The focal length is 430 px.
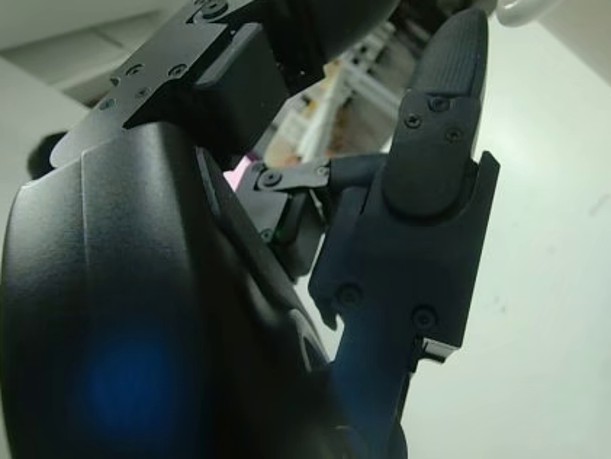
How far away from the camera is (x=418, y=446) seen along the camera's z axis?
0.787 ft

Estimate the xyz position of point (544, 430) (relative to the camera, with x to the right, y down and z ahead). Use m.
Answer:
(0.099, 0.083, 0.171)

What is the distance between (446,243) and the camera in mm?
78

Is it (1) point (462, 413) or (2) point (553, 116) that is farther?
(2) point (553, 116)

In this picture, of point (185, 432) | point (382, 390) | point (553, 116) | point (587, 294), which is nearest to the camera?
point (185, 432)

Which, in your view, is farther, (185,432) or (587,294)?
(587,294)

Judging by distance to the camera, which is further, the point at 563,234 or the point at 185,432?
the point at 563,234

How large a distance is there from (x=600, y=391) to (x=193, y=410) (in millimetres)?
172

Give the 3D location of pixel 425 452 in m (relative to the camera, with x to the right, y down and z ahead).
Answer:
(0.067, 0.123, 0.232)

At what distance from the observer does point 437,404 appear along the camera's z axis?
24.4 cm

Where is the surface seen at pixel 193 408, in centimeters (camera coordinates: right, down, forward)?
(-1.3, 2.1, 5.1)

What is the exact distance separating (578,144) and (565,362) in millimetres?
138

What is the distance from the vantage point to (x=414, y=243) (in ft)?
0.258

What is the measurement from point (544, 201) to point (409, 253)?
21.2 centimetres

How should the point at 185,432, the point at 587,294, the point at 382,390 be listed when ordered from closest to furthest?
the point at 185,432
the point at 382,390
the point at 587,294

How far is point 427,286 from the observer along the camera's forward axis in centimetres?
7.6

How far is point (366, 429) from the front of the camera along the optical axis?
72 millimetres

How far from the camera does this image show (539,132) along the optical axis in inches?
11.78

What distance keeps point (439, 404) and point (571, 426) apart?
0.291ft

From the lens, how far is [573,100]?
27.9 centimetres

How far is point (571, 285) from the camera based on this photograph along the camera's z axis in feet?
0.649

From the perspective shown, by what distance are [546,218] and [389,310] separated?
20.7 centimetres

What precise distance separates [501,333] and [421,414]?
7.2 cm
